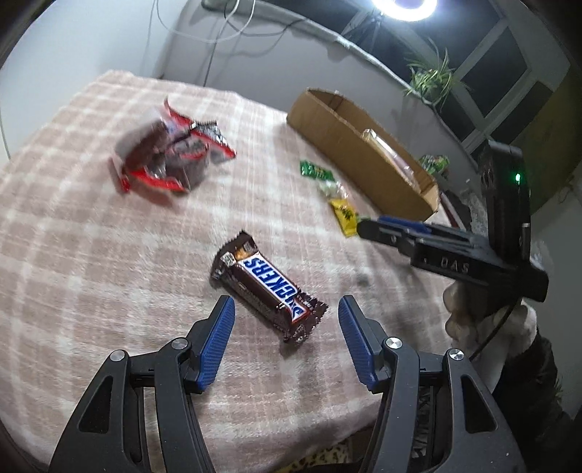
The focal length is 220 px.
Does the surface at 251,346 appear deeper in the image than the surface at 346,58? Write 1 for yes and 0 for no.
0

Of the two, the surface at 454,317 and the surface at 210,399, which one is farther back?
the surface at 454,317

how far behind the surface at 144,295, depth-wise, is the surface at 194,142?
about 0.051 m

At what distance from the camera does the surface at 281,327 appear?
about 0.135 m

